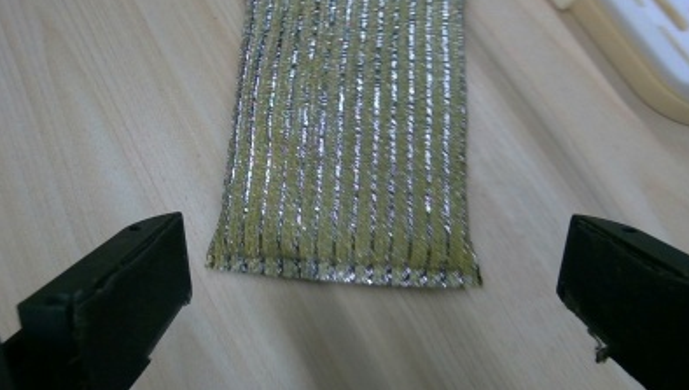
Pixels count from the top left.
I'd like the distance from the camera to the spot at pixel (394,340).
137 mm.
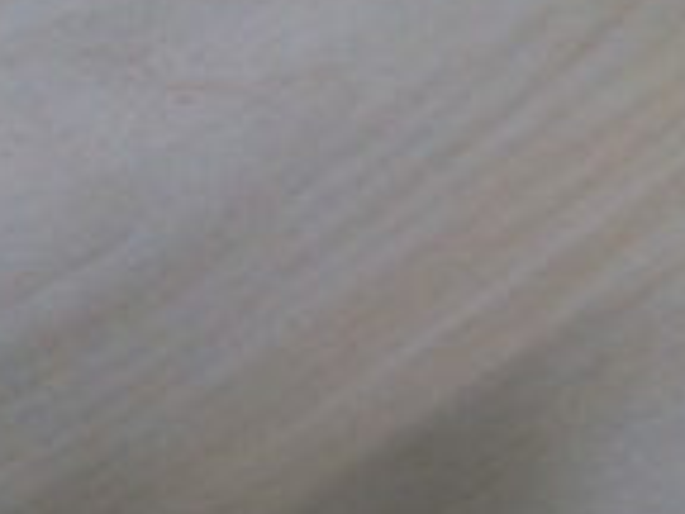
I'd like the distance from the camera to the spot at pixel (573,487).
133 mm.
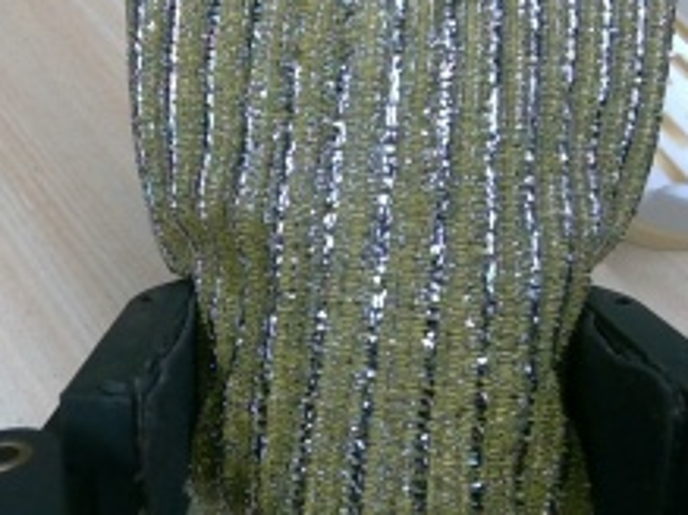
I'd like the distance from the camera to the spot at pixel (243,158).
80 mm.
